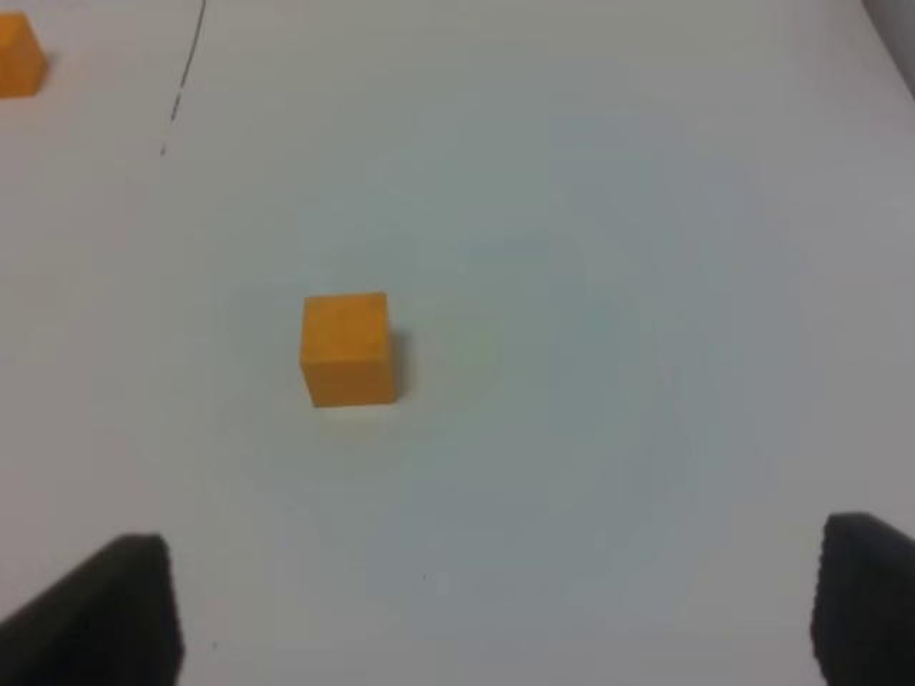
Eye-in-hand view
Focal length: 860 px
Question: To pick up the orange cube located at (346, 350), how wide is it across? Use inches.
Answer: 1.6 inches

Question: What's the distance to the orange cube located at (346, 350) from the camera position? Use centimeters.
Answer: 37.7 centimeters

